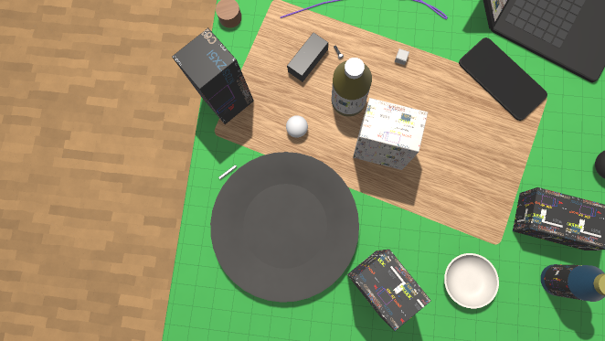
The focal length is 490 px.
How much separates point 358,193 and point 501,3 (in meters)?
0.44

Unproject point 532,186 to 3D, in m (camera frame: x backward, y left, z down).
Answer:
(-0.872, -0.408, 0.028)

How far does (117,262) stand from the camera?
1549 millimetres

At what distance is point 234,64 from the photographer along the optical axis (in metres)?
0.73

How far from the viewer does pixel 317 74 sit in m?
0.92

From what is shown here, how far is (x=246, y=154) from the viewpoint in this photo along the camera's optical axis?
35.42 inches

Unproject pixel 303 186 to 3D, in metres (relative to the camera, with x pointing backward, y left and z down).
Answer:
(-0.881, -0.002, 0.028)

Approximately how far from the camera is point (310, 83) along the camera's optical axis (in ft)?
3.02

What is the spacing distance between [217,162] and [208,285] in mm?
220

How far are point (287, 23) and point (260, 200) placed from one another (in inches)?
13.69

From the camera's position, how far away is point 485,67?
90.4cm

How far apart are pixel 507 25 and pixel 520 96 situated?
0.14 m

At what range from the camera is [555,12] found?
3.000 feet

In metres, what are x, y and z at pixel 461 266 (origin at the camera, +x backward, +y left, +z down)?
(-0.848, -0.274, 0.165)

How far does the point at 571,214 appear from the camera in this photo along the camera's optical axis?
2.584 feet

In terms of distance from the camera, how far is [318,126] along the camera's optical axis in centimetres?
90.4
